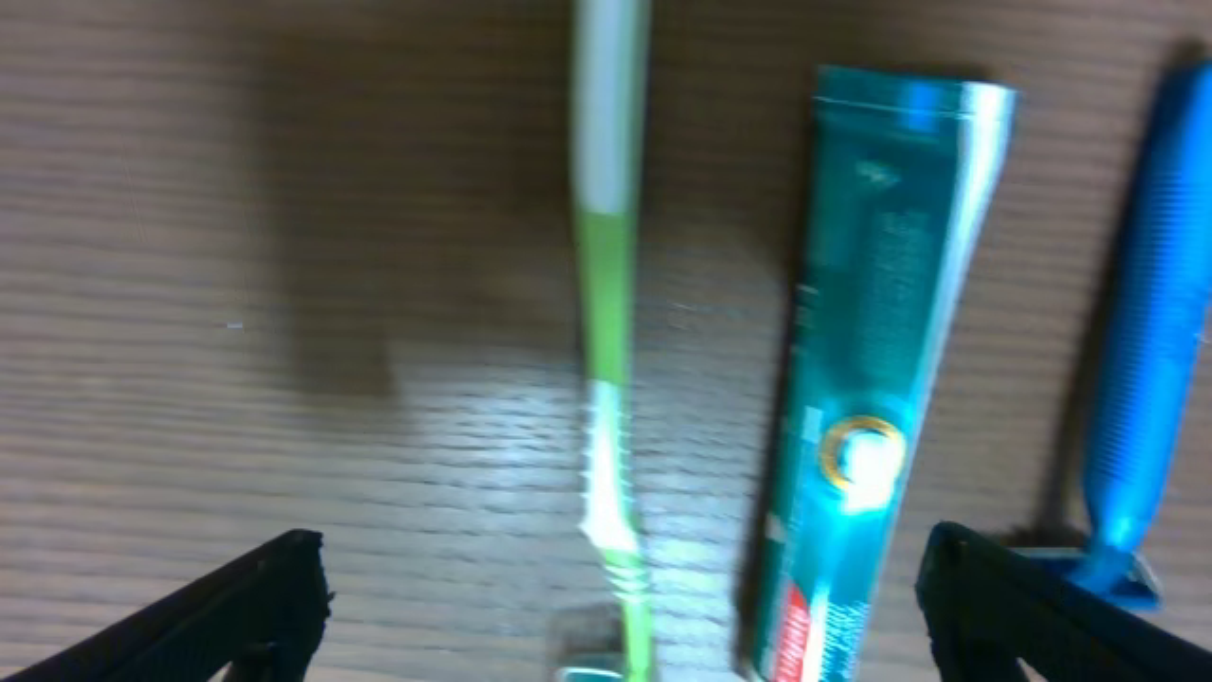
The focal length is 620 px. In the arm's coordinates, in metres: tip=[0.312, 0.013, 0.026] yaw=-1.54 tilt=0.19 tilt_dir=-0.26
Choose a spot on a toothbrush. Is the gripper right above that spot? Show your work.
Toothbrush: at (606, 379)
Spot straight below the gripper: (597, 463)
Offset right in the image: about 0.002 m
Offset up in the image: about 0.019 m
Image right, in the arm's axes = (cos(yaw), sin(yaw)) = (cos(-1.54), sin(-1.54)) = (0.031, -1.000)
Image up, in the arm's axes = (-sin(yaw), cos(yaw)) = (1.000, 0.031)
Move = offset right * image right + offset up * image up = 0.002 * (0.031, -1.000) + 0.019 * (1.000, 0.031) = (0.019, -0.001) m
New position = tip + move = (0.312, 0.013) + (0.019, -0.001) = (0.331, 0.012) m
Length of the move = sqrt(0.019^2 + (-0.001)^2) = 0.019 m
Lined up (within 0.02 m)? 0.019 < 0.02, so yes
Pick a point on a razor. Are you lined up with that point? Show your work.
Razor: at (1146, 341)
Spot straight below the gripper: (597, 463)
Offset right in the image: about 0.107 m
Offset up in the image: about 0.028 m
Image right, in the arm's axes = (cos(yaw), sin(yaw)) = (cos(-1.54), sin(-1.54)) = (0.031, -1.000)
Image up, in the arm's axes = (-sin(yaw), cos(yaw)) = (1.000, 0.031)
Move = offset right * image right + offset up * image up = 0.107 * (0.031, -1.000) + 0.028 * (1.000, 0.031) = (0.031, -0.106) m
New position = tip + move = (0.312, 0.013) + (0.031, -0.106) = (0.343, -0.093) m
Length of the move = sqrt(0.031^2 + (-0.106)^2) = 0.110 m
Lined up (within 0.02 m)? 0.110 >= 0.02, so no
